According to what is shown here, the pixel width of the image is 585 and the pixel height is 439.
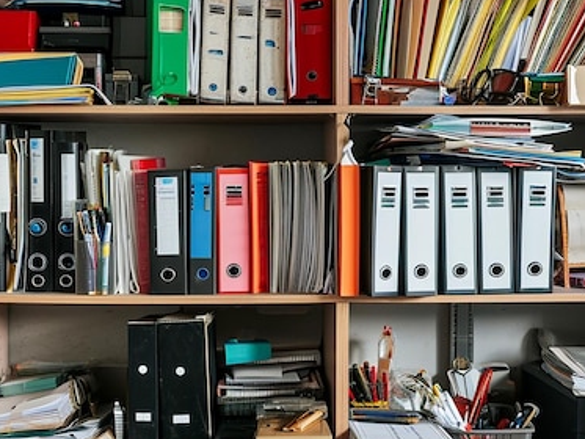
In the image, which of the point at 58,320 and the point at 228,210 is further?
the point at 58,320

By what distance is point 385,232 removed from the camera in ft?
5.38

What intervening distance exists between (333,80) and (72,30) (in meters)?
0.65

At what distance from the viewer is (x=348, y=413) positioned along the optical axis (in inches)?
67.8

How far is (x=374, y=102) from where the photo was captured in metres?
1.76

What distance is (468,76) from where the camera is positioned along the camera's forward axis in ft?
6.17

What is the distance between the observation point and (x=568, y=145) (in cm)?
214

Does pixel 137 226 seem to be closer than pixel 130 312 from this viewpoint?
Yes

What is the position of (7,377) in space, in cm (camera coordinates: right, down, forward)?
(-79, 44, 192)

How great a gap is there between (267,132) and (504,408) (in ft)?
3.27

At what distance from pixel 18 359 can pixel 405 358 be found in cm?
112

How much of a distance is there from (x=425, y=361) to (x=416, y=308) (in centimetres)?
15

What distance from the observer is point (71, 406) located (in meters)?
1.71

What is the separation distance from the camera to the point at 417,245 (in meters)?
1.65

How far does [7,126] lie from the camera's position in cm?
169

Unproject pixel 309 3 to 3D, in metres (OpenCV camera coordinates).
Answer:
(0.04, -0.52, 1.75)

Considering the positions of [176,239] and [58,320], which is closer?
[176,239]

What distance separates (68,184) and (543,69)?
1.24m

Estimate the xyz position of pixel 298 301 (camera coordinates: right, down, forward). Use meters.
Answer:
(0.01, 0.19, 1.69)

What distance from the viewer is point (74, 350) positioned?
2.03m

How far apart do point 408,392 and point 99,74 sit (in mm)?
1115
